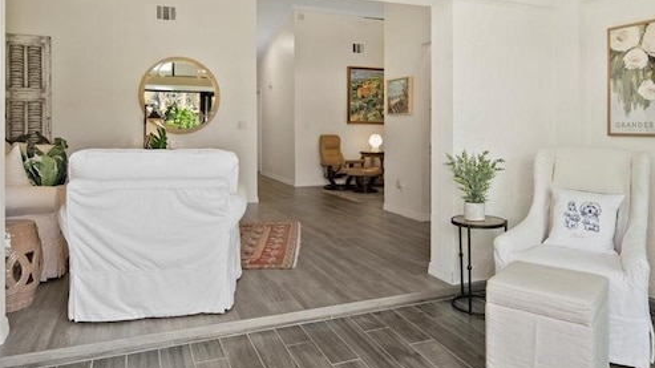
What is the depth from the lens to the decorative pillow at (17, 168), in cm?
374.0
